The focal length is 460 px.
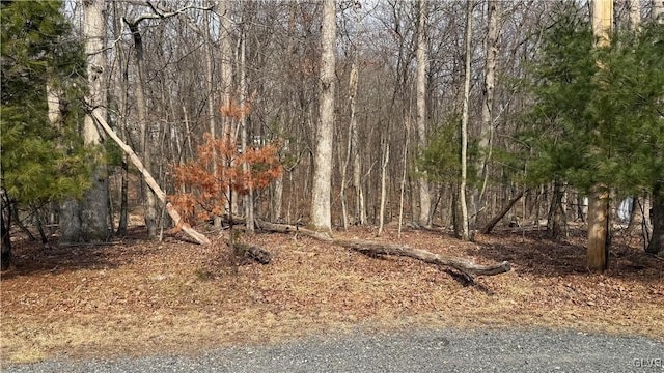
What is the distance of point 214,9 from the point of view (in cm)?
1127

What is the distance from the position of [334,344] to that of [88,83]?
6.50 meters

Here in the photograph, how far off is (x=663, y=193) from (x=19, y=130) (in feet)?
29.1

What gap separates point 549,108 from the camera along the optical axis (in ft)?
28.9

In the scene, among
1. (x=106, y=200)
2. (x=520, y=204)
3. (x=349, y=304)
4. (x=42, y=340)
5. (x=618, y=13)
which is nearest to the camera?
(x=42, y=340)

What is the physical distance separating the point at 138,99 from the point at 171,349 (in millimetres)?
7991

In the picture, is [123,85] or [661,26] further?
[123,85]

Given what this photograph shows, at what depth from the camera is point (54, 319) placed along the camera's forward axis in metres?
5.76

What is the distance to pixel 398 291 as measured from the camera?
279 inches

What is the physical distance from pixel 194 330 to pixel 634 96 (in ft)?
22.0

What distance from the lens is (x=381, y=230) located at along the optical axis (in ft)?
40.3

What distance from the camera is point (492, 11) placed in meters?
12.1

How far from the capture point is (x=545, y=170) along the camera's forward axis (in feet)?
25.8

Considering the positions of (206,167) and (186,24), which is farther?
(186,24)

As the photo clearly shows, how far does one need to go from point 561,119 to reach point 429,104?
42.8 ft

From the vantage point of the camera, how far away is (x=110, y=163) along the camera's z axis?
9867mm

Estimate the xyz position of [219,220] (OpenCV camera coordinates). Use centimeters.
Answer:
(-299, 90, 1229)

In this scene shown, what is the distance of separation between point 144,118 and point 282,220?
8.30 metres

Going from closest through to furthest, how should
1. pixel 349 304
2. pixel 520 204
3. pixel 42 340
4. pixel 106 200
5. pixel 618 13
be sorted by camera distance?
1. pixel 42 340
2. pixel 349 304
3. pixel 106 200
4. pixel 618 13
5. pixel 520 204

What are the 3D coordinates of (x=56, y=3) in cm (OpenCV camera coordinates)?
(-403, -268, 676)

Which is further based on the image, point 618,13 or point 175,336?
point 618,13

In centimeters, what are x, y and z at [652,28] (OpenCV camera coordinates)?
(521, -258, 752)

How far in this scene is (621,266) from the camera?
8.33m
